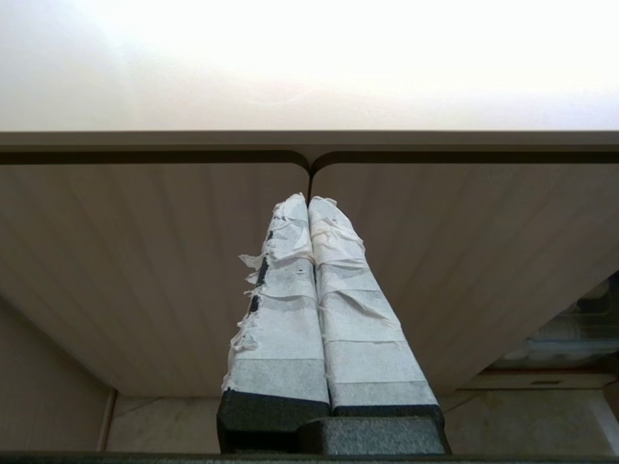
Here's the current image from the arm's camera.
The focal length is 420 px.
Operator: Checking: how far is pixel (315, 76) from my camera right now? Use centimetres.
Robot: Around 39.6 cm.
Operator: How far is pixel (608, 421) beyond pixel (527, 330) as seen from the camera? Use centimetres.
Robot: Pixel (608, 421) is farther by 38.0 cm.
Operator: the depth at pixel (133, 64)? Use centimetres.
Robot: About 39.0 cm.
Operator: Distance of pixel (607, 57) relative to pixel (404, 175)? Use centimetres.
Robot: That's roughly 24.9 cm.
